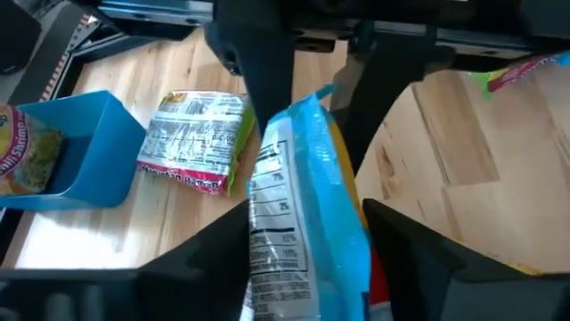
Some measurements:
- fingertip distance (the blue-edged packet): 3.5 centimetres
